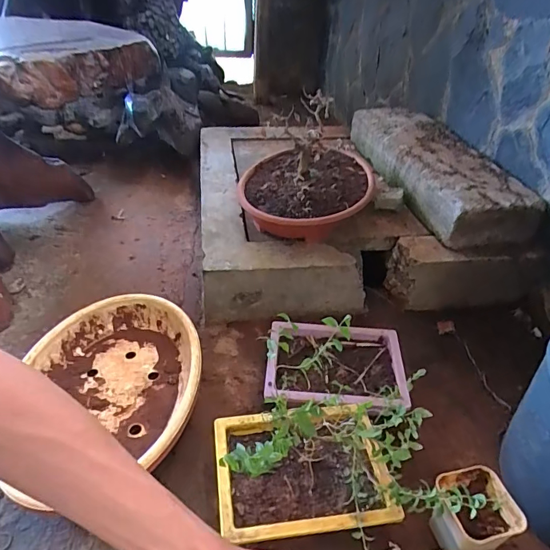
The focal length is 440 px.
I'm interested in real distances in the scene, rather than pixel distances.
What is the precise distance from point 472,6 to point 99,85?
93.5 centimetres

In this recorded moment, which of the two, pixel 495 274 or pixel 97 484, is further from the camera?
pixel 495 274

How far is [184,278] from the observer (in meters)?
1.031

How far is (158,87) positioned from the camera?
1.338 m

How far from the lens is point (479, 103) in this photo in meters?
1.087

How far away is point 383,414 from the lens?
0.566 meters

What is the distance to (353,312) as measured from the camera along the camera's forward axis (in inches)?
35.94

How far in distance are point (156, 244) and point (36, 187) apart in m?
0.402

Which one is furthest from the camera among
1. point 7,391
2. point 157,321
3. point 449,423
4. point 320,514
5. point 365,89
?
point 365,89

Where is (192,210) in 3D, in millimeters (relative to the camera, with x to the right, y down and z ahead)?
(-237, -187, 1259)

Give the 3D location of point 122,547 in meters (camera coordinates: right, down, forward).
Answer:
(-0.110, 0.195, 0.313)

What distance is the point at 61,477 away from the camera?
0.298 m

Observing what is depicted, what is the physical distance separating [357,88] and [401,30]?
1.339ft

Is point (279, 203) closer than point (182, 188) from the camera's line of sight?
Yes

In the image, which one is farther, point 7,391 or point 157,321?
point 157,321

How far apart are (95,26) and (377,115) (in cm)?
87.1

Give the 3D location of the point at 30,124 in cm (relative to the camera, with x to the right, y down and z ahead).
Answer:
(-81.5, -50.2, 145.6)

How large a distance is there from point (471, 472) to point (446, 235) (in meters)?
0.477

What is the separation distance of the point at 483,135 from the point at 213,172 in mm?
677

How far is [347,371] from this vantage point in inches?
28.64

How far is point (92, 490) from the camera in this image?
0.303 metres

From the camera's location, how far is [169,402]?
0.712 meters

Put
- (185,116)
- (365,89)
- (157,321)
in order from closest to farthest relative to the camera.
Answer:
(157,321)
(185,116)
(365,89)
